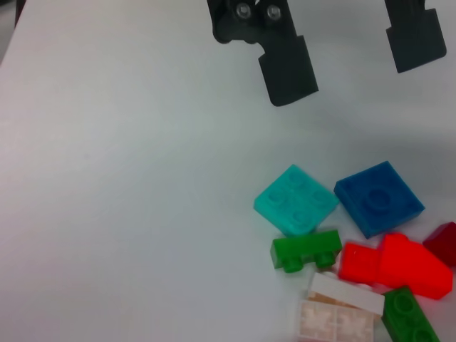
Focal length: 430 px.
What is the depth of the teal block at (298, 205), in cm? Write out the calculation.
Physical size ≈ 3.1 cm
Edges: (274, 181), (317, 224)
Size in the image = √((317 - 274)² + (224 - 181)²) = 61 px
Depth = focal length · physical size / size in the image = 430 · 3.1 / 61 = 21.9 cm
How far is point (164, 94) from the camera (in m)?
0.27
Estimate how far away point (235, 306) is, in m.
0.20
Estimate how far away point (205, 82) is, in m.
0.27
